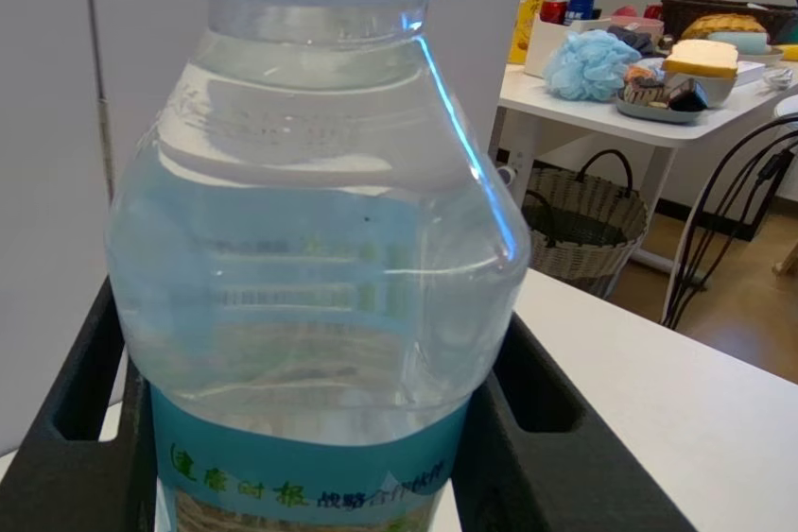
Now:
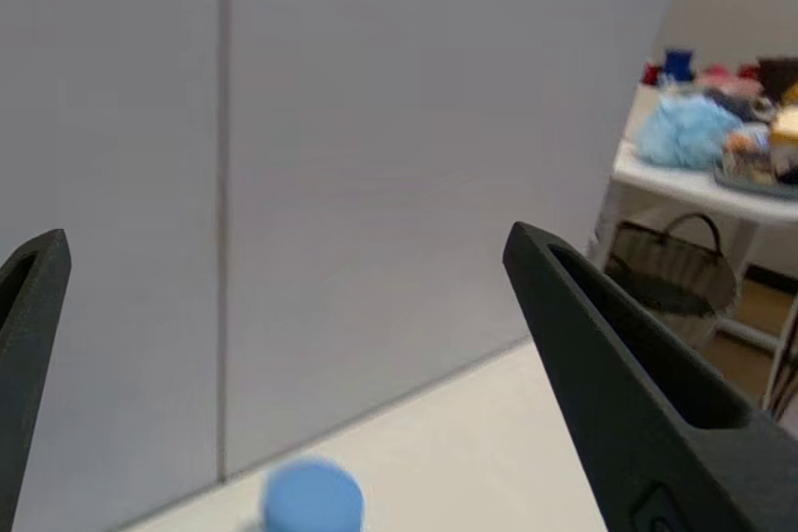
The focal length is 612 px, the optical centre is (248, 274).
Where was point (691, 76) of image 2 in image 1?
[596, 13]
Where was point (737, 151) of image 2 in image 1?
[636, 82]
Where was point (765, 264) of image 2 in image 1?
[670, 196]
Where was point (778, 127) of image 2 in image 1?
[672, 58]
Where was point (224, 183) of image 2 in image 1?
[102, 89]
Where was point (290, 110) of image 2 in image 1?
[164, 14]
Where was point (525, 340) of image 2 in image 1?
hidden
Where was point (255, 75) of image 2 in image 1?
out of view
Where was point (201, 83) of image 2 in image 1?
out of view
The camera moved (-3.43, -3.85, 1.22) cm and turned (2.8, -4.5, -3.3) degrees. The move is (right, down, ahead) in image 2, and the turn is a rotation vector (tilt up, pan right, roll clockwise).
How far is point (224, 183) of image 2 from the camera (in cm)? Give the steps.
Same point in image 1: (102, 89)
Lens distortion: small
With the camera's turn undone = (102, 89) rotated by (-2.8, 4.5, 3.3) degrees = (163, 117)
Shift in y = 117 − 183 = -66 px
Pixels from centre = 117 − 274 = -157 px
Depth = (focal length × move down − pixels from centre × move ahead) / shift = (612 × (-3.85) − (-157) × 1.22) / (-66) = (-2356.2 − (-191.54)) / (-66) = -2164.66 / (-66) = 32.8 cm
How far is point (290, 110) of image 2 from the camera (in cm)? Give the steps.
Same point in image 1: (164, 14)
Lens distortion: small
With the camera's turn undone = (164, 14) rotated by (-2.8, 4.5, 3.3) degrees = (227, 47)
Shift in x = 227 − 290 = -63 px
Pixels from centre = 227 − 248 = -21 px
Depth = (focal length × move right − pixels from centre × move ahead) / shift = (612 × (-3.43) − (-21) × 1.22) / (-63) = (-2099.16 − (-25.62)) / (-63) = -2073.54 / (-63) = 32.9 cm
